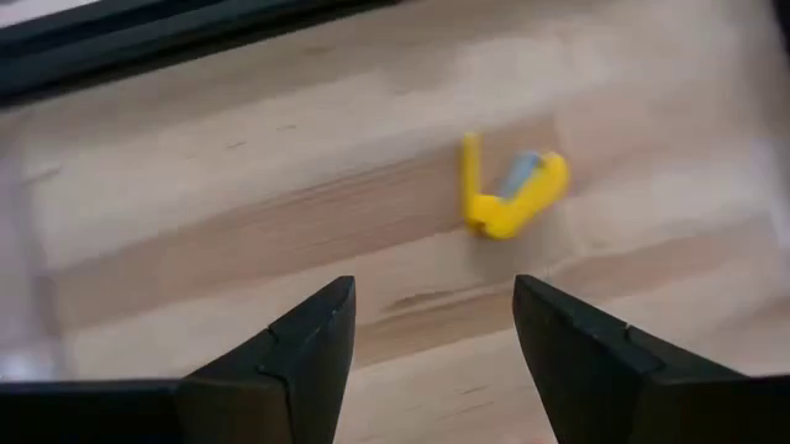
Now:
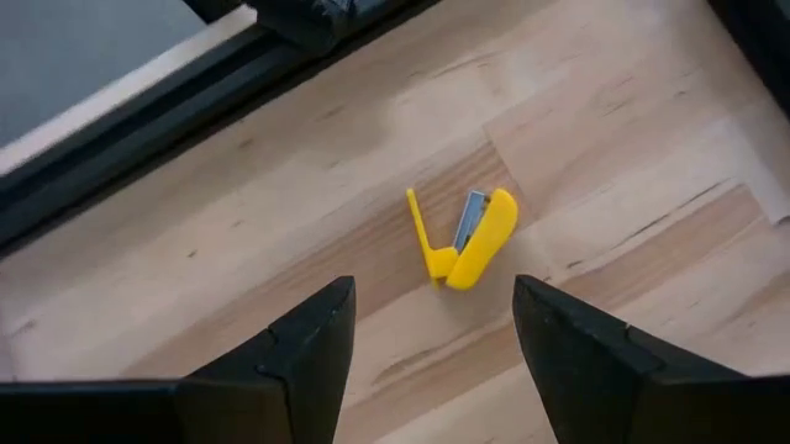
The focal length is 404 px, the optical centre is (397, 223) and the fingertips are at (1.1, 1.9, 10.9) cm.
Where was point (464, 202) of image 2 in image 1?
[517, 159]
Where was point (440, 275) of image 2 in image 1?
[479, 220]
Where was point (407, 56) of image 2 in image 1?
[495, 8]
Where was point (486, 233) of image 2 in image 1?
[532, 194]
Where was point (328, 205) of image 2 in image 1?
[383, 131]
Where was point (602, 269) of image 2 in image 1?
[625, 256]
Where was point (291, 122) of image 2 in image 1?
[367, 41]
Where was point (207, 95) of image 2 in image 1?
out of view
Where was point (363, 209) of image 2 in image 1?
[416, 143]
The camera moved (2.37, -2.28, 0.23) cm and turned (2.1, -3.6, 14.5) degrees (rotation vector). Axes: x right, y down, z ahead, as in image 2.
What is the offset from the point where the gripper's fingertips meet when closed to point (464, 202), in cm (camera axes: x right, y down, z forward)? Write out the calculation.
In image 1: (517, 159)
Lens distortion: small
With the camera's turn undone = (517, 159) rotated by (-2.1, 3.6, -14.5) degrees = (526, 141)
Disparity in x = 526 - 464 = 62 px
Pixels from centre = 526 - 397 = 129 px
Depth = (focal length · move right - pixels from centre · move ahead) / disparity = (404 · 2.37 - 129 · 0.23) / 62 = (957.48 - 29.67) / 62 = 927.81 / 62 = 15.0 cm
Right of the camera = (x - centre x) · depth / focal length = (464 - 397) · 15.0 / 404 = 2.5 cm
Down from the camera = (y - centre y) · depth / focal length = (202 - 223) · 15.0 / 404 = -0.8 cm
Offset = (right, down, depth) - fingertips = (2.5, -0.8, 15.0) - (1.1, 1.9, 10.9) = (1.4, -2.7, 4.1) cm
Between the fingers? no
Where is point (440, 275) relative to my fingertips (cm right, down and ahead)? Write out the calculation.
In image 1: (479, 220)
Lens distortion: small
With the camera's turn undone = (479, 220) rotated by (-2.1, 3.6, -14.5) degrees = (504, 211)
Disparity in x = 504 - 440 = 64 px
Pixels from centre = 504 - 397 = 107 px
Depth = (focal length · move right - pixels from centre · move ahead) / disparity = (404 · 2.37 - 107 · 0.23) / 64 = (957.48 - 24.61) / 64 = 932.87 / 64 = 14.6 cm
Right of the camera = (x - centre x) · depth / focal length = (440 - 397) · 14.6 / 404 = 1.6 cm
Down from the camera = (y - centre y) · depth / focal length = (275 - 223) · 14.6 / 404 = 1.9 cm
Offset = (right, down, depth) - fingertips = (1.6, 1.9, 14.6) - (1.1, 1.9, 10.9) = (0.5, 0.0, 3.7) cm
Between the fingers? no
